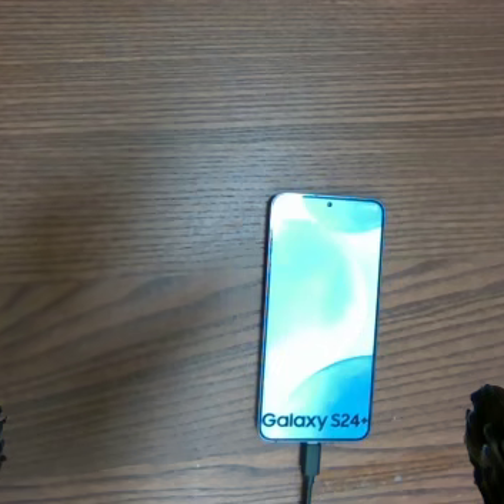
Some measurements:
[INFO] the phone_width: 7.4 cm
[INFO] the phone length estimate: 15.7 cm
